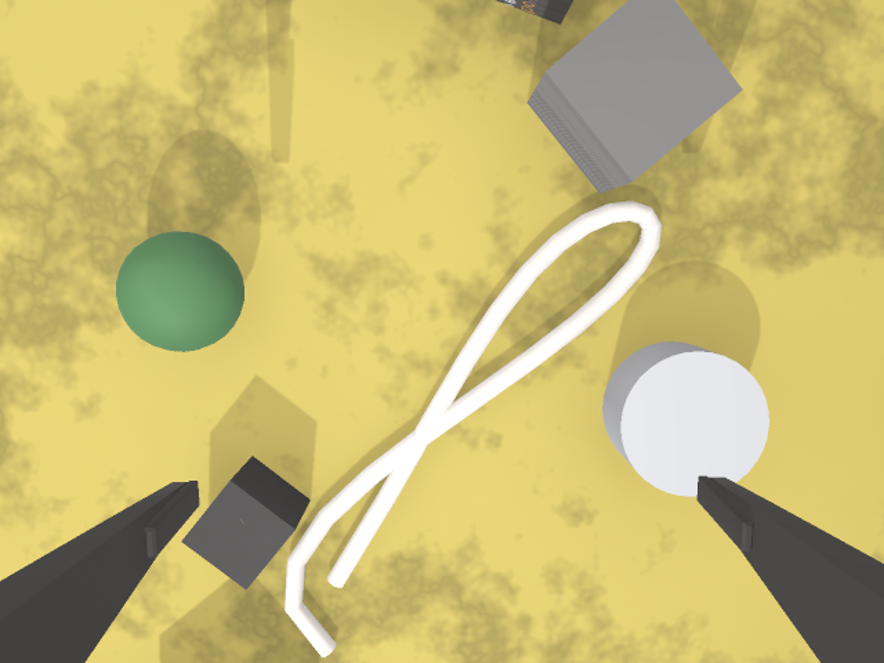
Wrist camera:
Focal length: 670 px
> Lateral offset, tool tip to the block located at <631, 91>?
4.3 cm right.
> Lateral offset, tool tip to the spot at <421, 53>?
0.7 cm left.
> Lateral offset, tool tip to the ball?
6.5 cm left.
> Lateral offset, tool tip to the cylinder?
6.4 cm right.
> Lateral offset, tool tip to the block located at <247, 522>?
5.3 cm left.
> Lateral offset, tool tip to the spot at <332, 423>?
3.4 cm left.
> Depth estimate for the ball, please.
Approximately 16.4 cm.
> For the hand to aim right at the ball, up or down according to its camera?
Up.
